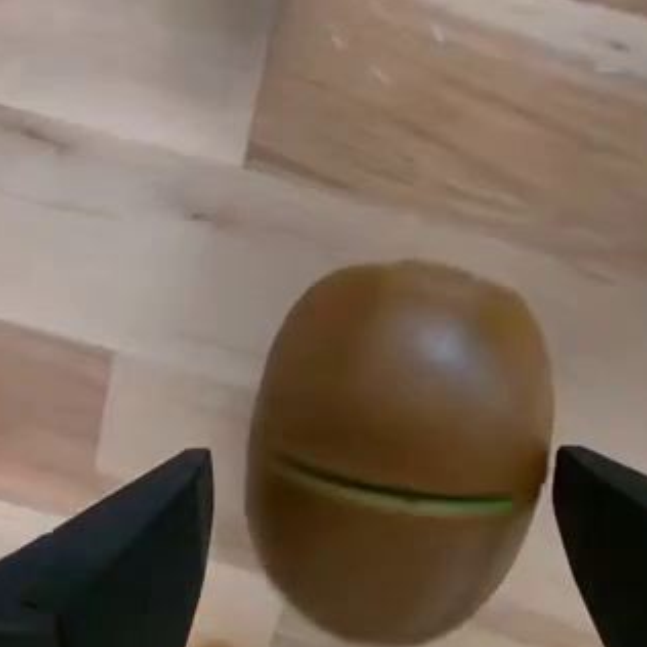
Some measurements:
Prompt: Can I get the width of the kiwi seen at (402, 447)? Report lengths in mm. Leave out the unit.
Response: 48

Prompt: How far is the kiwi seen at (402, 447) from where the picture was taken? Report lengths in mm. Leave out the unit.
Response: 97

